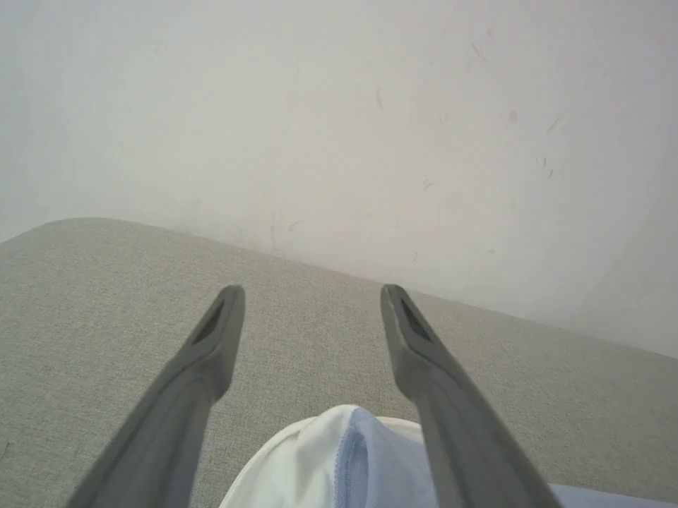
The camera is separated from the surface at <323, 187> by five hundred eighty-six millimetres.
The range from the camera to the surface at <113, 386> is two hundred forty-one millimetres.
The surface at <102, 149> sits five hundred seventy-three millimetres from the camera.
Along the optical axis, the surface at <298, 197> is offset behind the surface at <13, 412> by three hundred eighty-eight millimetres.
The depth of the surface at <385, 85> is four hundred ninety-seven millimetres.
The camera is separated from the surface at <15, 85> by five hundred sixteen millimetres.
